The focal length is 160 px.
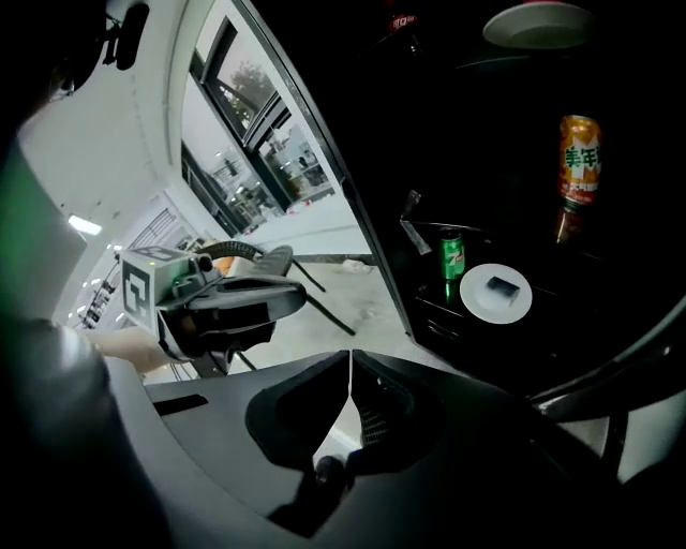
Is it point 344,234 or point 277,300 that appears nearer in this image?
point 277,300

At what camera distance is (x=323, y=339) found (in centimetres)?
71.5

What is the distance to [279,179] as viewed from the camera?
124.0cm

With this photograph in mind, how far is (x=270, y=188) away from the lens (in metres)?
1.235

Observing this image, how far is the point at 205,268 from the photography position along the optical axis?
4.96 inches

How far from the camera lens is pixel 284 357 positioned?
73.3cm

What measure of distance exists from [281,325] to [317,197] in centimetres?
89.2

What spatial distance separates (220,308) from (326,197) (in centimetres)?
108.4

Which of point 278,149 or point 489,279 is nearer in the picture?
point 489,279

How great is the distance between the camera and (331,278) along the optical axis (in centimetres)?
102.2

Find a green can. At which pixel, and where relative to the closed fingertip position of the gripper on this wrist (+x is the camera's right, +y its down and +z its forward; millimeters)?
(453, 255), offset (207, -88, 180)

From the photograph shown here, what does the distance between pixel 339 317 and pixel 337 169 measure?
68.4 centimetres

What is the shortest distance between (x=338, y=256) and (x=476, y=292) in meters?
0.844

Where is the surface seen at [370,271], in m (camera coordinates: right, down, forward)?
(0.106, -0.009, 0.897)

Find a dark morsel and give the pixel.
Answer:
(504,287)

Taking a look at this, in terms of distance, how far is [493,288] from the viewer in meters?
0.260

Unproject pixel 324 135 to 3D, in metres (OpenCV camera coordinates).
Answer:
(-0.031, -0.155, 0.149)

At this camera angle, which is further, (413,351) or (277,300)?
(413,351)

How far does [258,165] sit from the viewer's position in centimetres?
111.1
